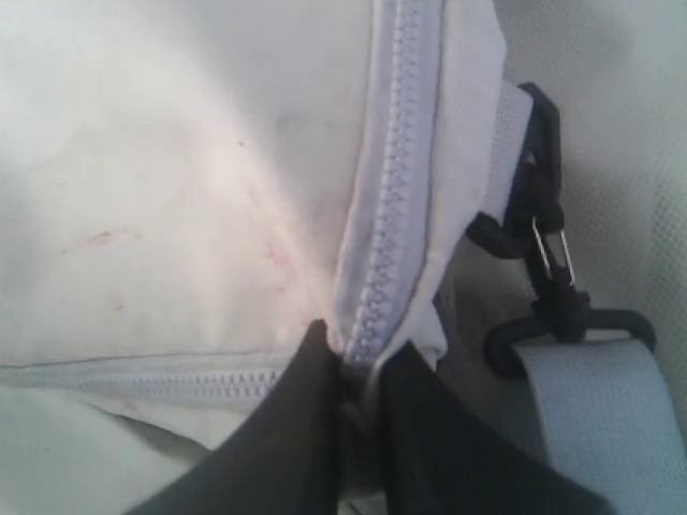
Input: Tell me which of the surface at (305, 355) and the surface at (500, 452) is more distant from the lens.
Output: The surface at (305, 355).
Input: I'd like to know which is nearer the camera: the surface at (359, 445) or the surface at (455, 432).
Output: The surface at (455, 432).
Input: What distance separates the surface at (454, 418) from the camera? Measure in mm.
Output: 66 millimetres.
